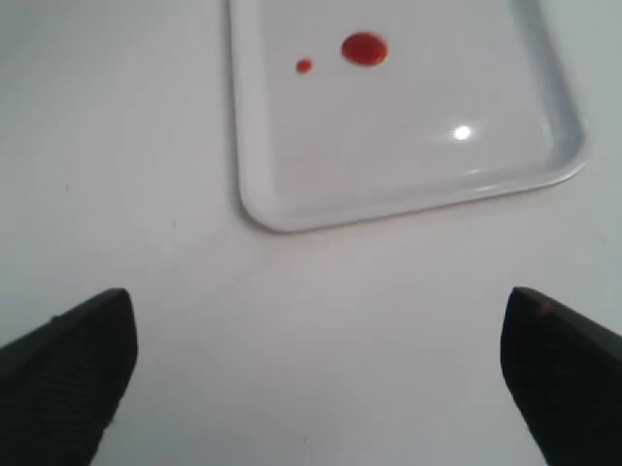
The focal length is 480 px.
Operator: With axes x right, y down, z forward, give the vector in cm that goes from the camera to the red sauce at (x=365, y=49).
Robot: (3.5, -10.5, 30.6)
